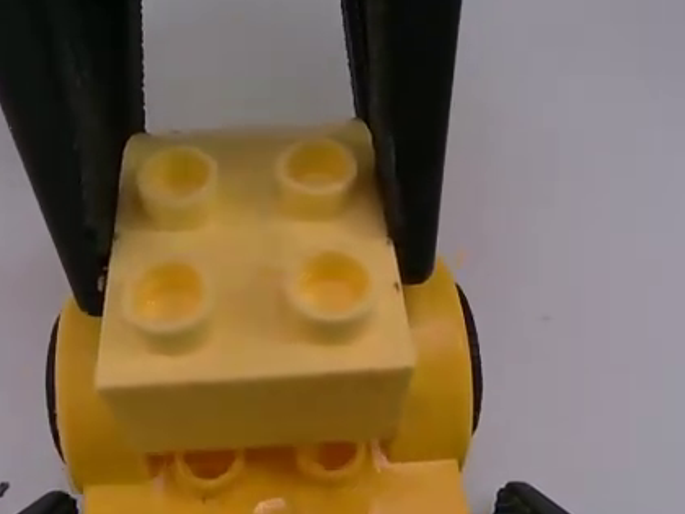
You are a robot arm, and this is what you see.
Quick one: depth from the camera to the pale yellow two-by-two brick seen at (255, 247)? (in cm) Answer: The pale yellow two-by-two brick seen at (255, 247) sits about 7.3 cm away.
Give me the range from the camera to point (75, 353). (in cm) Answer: Maybe 7.8 cm.
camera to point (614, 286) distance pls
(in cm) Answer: 13.1 cm, roughly.
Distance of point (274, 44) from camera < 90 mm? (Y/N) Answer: N
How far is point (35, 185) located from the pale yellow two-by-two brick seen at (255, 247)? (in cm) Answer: Looks like 2.4 cm.
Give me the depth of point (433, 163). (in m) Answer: Depth: 0.069 m.
